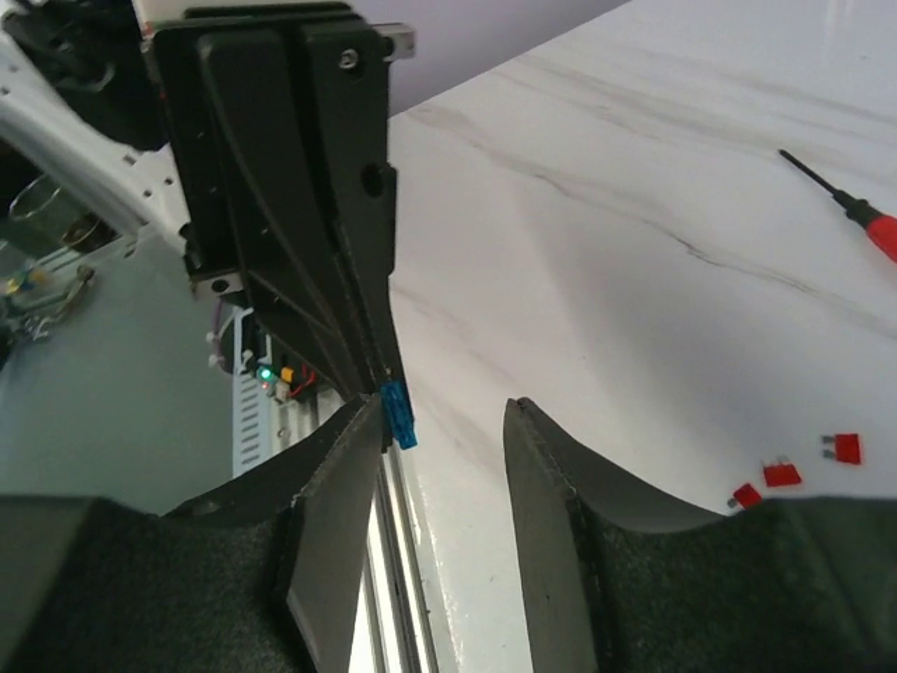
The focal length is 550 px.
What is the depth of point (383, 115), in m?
0.17
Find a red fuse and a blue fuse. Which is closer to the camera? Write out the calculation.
Red fuse: pixel (848, 447), depth ≈ 33.0 cm
Blue fuse: pixel (394, 396), depth ≈ 16.2 cm
Comparison: 16.2 < 33.0
Closer to the camera: blue fuse
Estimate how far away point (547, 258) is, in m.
0.49
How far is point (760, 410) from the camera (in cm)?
36.1
